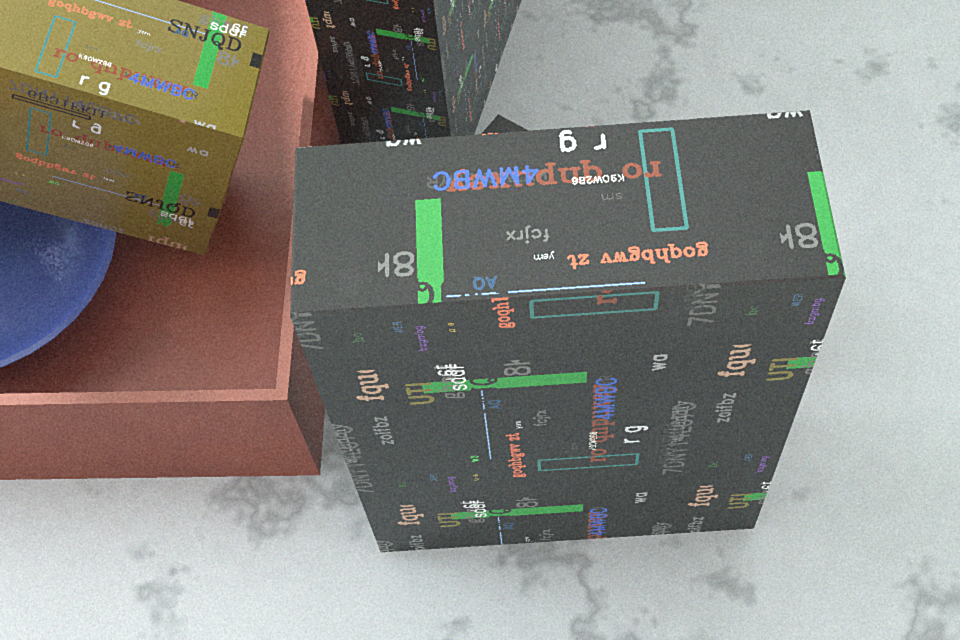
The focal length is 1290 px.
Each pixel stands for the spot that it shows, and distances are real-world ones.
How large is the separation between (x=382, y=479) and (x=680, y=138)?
0.554ft

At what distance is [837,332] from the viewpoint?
573mm

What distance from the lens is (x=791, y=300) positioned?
14.37 inches

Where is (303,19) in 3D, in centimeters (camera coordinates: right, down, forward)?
(-9.2, -15.7, 67.6)

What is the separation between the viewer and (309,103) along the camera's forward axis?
557mm

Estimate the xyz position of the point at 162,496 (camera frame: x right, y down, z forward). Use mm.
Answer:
(-136, 76, 553)

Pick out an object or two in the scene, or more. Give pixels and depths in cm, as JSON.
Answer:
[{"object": "box", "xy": [564, 323], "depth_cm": 37.1}]

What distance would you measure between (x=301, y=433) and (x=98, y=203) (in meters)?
0.144

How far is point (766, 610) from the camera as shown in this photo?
0.514m

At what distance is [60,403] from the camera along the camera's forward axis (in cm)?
49.3

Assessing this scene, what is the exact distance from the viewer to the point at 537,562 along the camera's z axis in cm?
52.9

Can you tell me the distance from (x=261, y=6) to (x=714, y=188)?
1.256 feet

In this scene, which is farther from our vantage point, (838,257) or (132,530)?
(132,530)

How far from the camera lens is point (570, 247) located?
364mm

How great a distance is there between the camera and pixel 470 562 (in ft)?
1.743

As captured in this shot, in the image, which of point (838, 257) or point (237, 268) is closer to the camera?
point (838, 257)

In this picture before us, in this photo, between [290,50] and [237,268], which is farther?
[290,50]

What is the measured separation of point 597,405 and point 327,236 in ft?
0.356
